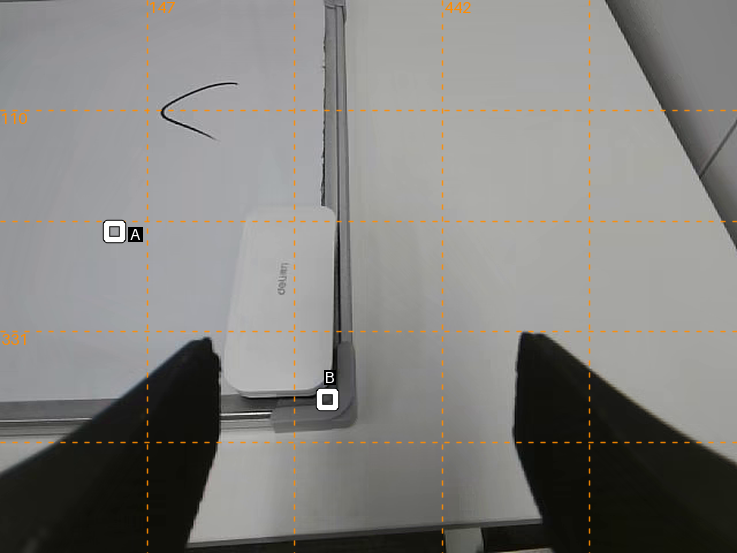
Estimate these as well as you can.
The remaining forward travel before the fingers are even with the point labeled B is 6.1 inches.
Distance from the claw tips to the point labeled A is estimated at 13.0 inches.
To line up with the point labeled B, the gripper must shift left.
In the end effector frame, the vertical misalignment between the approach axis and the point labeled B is 5.1 inches down.
